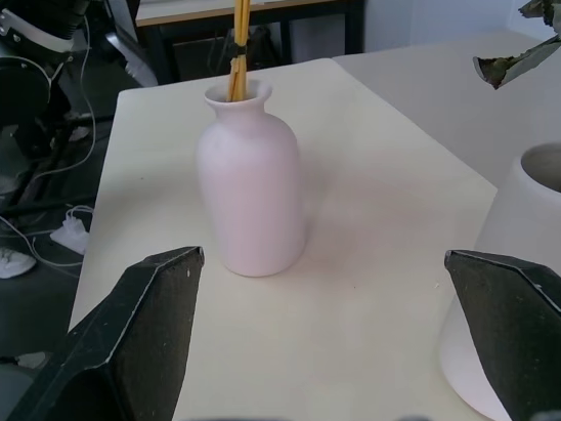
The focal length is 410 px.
Operator: What's the camera depth reading for the short vase at x=253, y=195? (Unit: centimeters)
Robot: 27.6
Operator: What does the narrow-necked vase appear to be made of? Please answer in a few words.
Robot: Ceramic, with a matte finish
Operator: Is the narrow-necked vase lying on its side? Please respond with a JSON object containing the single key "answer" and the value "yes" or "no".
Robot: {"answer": "no"}
Operator: From the camera, how far is the surface at x=149, y=259? (Unit: centimeters)
Robot: 8.6
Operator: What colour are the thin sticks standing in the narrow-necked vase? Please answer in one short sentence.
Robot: The thin sticks are yellow.
Operator: Out of the stems at x=241, y=37 and the surface at x=172, y=407, which one is the farther away?
Robot: stems at x=241, y=37
